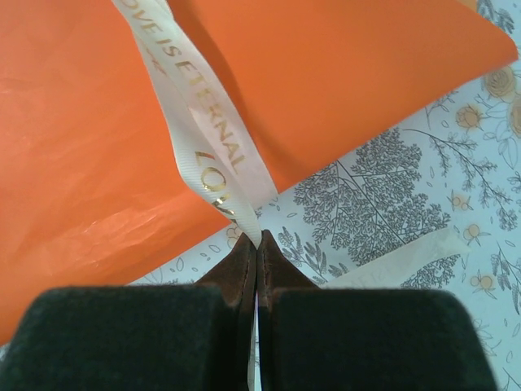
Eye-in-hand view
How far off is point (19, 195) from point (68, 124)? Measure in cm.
The distance is about 5.2 cm.
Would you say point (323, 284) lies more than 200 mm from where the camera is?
Yep
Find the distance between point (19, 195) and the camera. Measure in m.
Point (19, 195) sits about 0.187 m away.
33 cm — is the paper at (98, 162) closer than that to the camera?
Yep
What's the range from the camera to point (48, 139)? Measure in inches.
Roughly 7.1 in from the viewpoint.
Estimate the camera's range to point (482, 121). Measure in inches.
I'd say 10.0 in.
